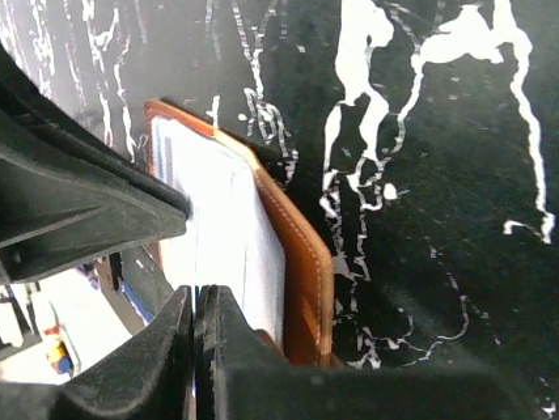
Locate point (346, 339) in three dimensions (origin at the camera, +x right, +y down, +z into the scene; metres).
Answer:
(0.024, 0.047, 0.186)

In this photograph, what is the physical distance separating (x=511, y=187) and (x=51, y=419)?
0.111 metres

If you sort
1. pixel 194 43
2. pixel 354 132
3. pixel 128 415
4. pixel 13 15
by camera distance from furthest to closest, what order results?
pixel 13 15
pixel 194 43
pixel 354 132
pixel 128 415

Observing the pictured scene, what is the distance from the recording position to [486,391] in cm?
3.5

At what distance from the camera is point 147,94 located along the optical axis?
0.851 ft

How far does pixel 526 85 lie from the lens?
0.110 meters

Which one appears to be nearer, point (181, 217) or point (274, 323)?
point (274, 323)

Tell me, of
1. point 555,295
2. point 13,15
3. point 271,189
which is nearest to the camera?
point 555,295

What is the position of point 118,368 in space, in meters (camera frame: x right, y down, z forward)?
(-0.026, 0.026, 0.080)

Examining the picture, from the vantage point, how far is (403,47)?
5.14 inches

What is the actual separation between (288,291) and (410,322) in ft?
0.172

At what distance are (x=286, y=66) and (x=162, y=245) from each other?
14.9 cm

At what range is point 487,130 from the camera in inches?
4.73

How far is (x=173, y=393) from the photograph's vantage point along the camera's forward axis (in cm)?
9.0

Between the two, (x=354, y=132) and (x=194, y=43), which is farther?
(x=194, y=43)

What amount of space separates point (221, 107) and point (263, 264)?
0.065 metres

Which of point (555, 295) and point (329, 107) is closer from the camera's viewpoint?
point (555, 295)

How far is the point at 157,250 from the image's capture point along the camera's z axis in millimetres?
318

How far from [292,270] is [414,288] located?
50 millimetres

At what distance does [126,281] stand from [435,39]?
0.342 metres

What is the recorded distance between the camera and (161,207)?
215 mm

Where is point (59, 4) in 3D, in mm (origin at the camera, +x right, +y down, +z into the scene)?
(-142, -133, 324)

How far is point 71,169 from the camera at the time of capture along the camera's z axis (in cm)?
18.9
